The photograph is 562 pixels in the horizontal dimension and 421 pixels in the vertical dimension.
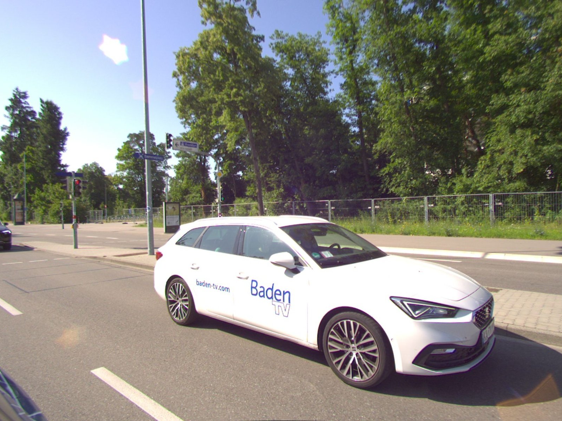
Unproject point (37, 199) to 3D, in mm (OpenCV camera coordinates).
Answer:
(-43430, -1967, 63029)

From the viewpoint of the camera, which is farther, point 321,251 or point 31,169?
point 31,169

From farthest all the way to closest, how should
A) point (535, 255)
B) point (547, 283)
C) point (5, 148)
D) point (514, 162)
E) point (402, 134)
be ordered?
1. point (5, 148)
2. point (402, 134)
3. point (514, 162)
4. point (535, 255)
5. point (547, 283)

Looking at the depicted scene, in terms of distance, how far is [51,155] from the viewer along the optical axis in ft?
233

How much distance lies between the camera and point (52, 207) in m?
60.0

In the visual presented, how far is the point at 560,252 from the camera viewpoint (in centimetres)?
1127

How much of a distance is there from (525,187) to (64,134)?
80.4 m

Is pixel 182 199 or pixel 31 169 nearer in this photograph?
pixel 182 199

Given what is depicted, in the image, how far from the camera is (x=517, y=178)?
67.3 ft

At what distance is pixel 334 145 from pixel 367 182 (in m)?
3.96

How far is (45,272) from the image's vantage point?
9.77 metres

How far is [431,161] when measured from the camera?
23513 millimetres

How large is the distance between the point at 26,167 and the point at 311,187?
71464mm

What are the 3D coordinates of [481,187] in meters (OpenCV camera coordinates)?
(11.47, -1.28, 19.89)

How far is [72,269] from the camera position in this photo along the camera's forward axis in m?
10.2

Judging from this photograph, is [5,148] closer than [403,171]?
No

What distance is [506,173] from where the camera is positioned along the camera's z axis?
20.0 m

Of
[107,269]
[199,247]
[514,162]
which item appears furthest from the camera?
[514,162]

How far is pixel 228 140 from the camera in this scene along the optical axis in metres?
32.6

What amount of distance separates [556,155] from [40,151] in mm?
80665

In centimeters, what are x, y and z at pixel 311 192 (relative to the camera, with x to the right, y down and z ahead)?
(242, -145, 2813)

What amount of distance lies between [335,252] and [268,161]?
27745mm

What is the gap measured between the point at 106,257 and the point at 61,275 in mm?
2893
